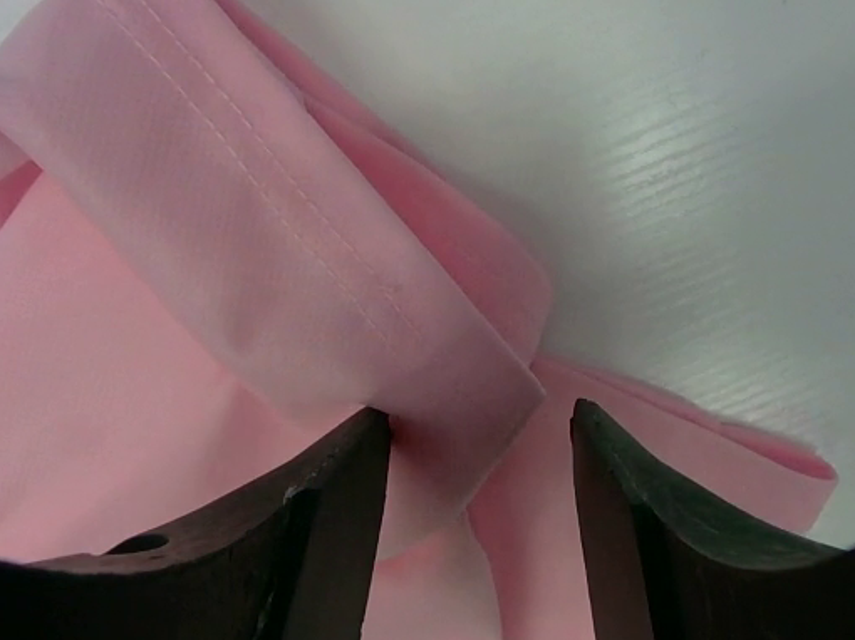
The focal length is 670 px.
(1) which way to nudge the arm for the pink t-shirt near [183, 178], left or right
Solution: left
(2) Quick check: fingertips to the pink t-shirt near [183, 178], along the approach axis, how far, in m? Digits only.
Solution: 0.037
